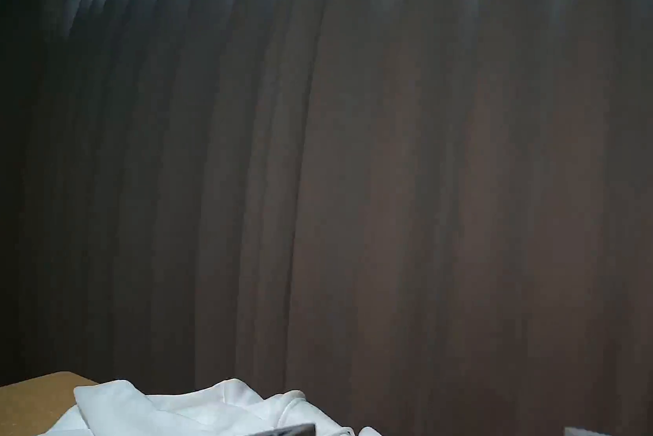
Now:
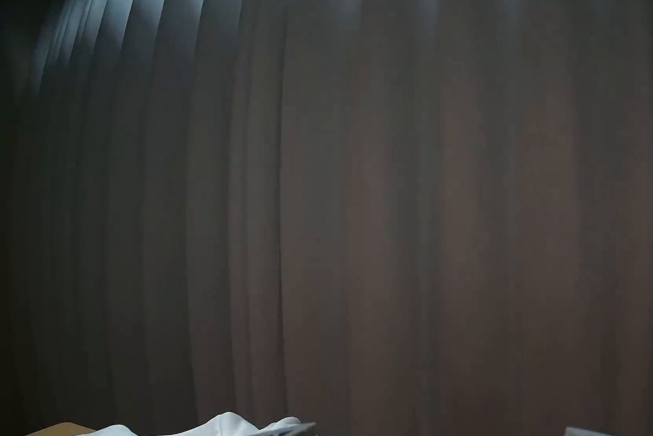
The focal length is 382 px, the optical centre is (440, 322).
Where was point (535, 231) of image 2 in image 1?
[553, 233]
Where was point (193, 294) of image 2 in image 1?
[204, 256]
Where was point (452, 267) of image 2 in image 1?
[466, 259]
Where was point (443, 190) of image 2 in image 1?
[466, 180]
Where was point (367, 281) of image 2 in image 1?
[379, 263]
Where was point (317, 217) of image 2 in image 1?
[336, 193]
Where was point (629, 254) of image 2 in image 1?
[643, 267]
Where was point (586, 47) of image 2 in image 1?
[626, 56]
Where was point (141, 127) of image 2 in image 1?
[168, 82]
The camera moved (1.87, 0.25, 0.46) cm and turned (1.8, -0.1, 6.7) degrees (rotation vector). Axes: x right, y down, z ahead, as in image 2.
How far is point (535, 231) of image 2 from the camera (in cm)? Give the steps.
Match in image 1: (553, 233)
Lens distortion: small
Without the rotation = (553, 233) rotated by (-1.8, 0.1, -6.7) degrees = (543, 233)
Parallax in x = 543 - 535 = 8 px, too small to triangulate
Depth by eye: about 93.4 cm
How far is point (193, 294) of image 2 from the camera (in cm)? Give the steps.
Match in image 1: (204, 256)
Lens distortion: too large to triangulate
Depth by eye: about 114.6 cm
